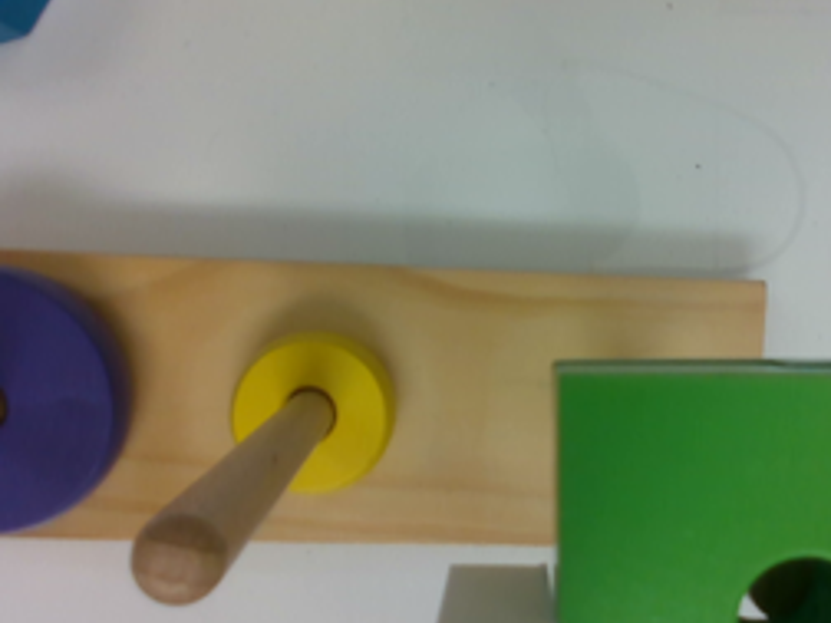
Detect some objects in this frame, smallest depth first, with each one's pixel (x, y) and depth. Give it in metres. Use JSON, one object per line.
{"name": "purple disc", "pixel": [64, 384], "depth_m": 0.284}
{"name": "yellow ring", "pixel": [351, 377], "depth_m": 0.288}
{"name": "wooden peg board", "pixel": [469, 354], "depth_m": 0.309}

